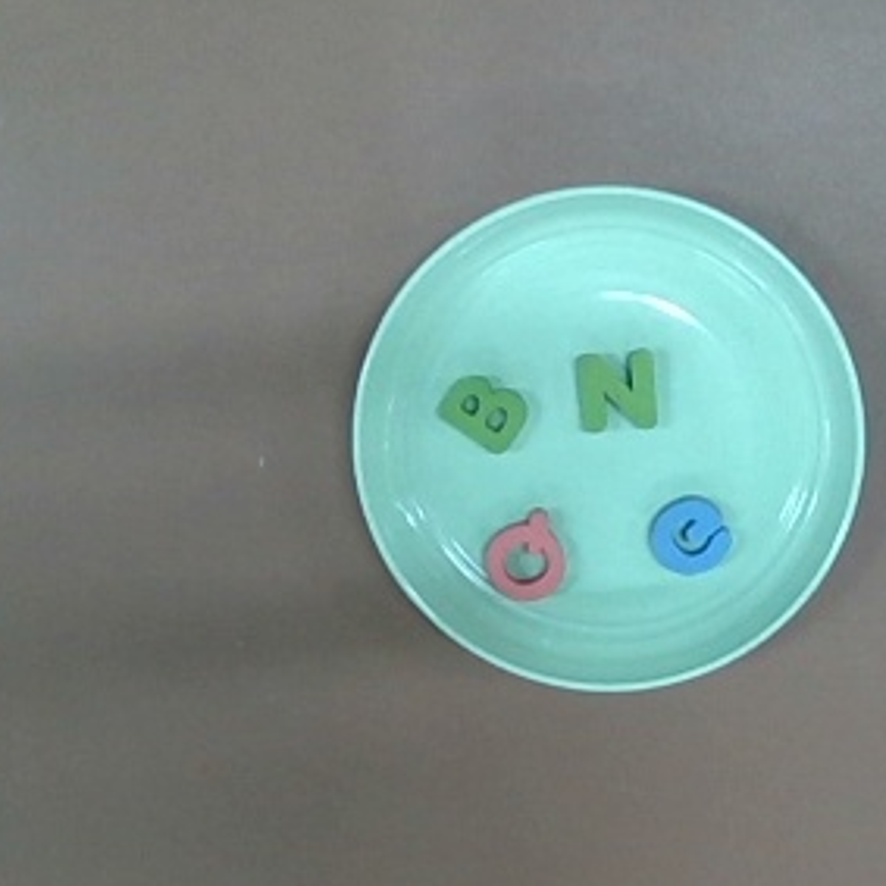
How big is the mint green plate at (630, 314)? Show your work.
Physical size: about 19.7 cm
Opposite edges: (355, 439), (862, 439)
Size in the image = 862 - 355 = 507 px
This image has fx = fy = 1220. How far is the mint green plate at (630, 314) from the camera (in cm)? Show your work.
Depth = focal length * physical size / size in the image = 1220 * 19.7 / 507 = 47.4 cm
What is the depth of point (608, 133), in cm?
46.2
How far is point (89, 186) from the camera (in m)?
0.472
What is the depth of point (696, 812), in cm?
53.5
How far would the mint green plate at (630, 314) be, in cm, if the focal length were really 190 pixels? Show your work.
Depth = focal length * physical size / size in the image = 190 * 19.7 / 507 = 7.4 cm
